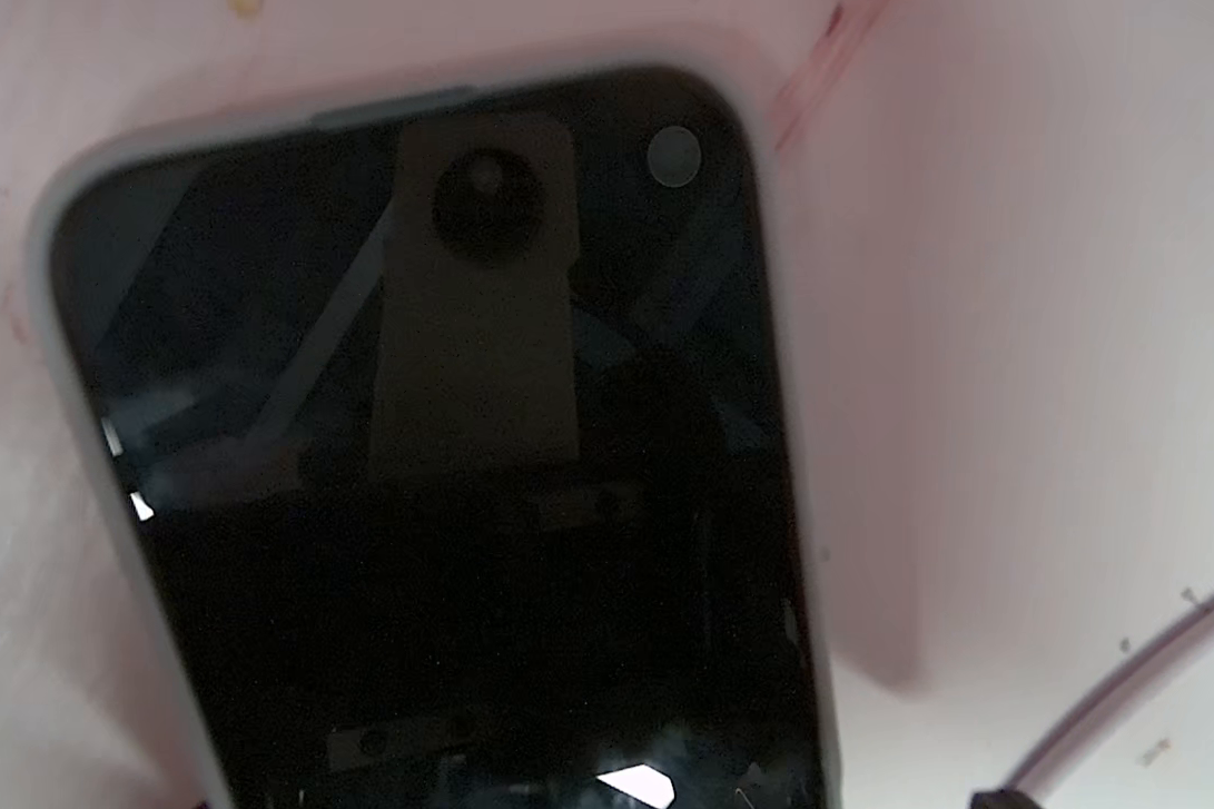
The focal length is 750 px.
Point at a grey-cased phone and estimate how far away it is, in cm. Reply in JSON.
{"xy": [453, 494], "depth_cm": 8.7}
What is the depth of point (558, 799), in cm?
9.6
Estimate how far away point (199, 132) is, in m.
0.079
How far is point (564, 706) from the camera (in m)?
0.093
